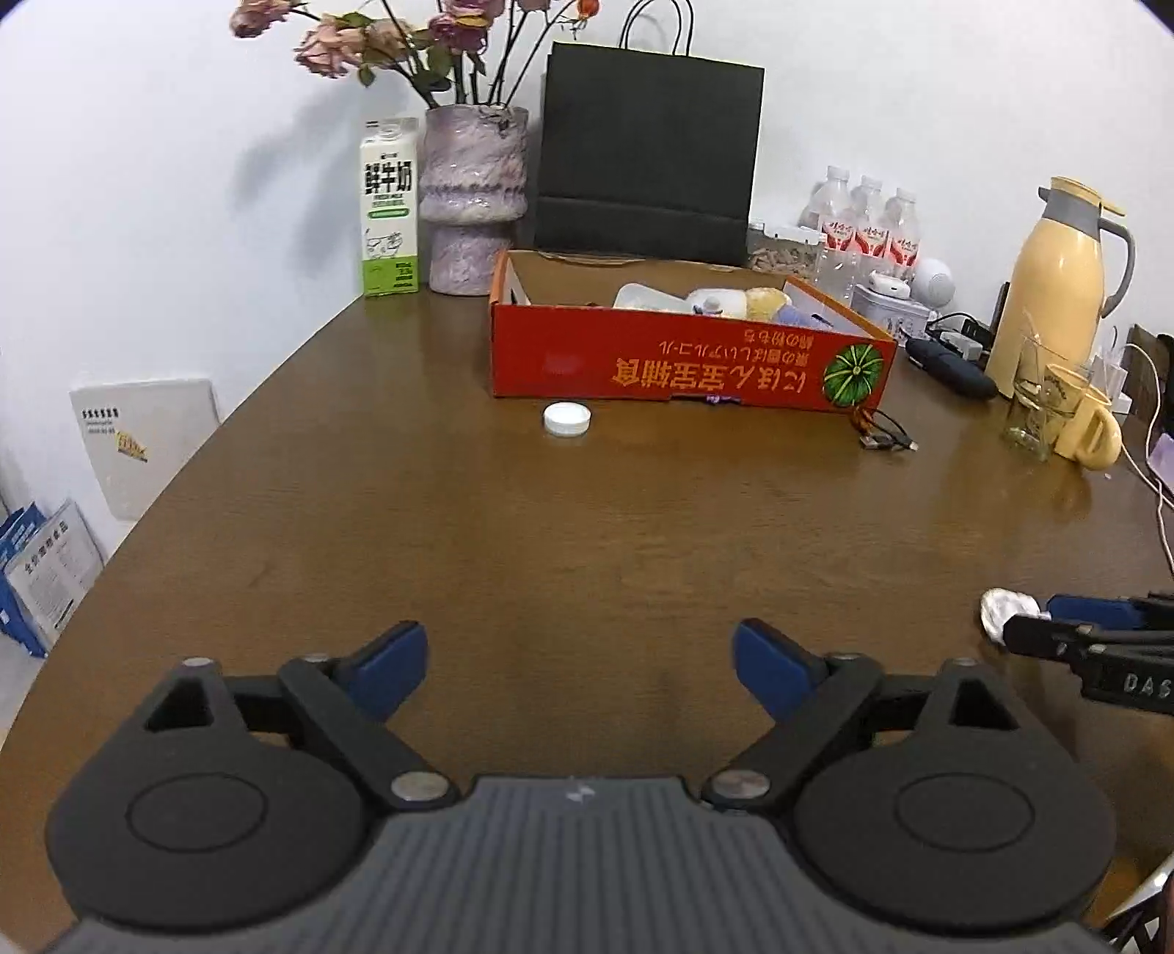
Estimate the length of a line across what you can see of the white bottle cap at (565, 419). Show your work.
Real size ≈ 3.0 cm
Opposite edges: (542, 419), (590, 419)
Size in the image = 590 - 542 = 48 px
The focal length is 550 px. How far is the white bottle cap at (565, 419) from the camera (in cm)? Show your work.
Distance = focal length × real size / size in the image = 550 × 3.0 / 48 = 34.4 cm
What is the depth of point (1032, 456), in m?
0.404
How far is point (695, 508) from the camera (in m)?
0.292
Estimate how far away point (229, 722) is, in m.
0.065
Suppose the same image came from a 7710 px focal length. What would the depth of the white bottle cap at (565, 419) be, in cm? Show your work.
Distance = focal length × real size / size in the image = 7710 × 3.0 / 48 = 481.9 cm
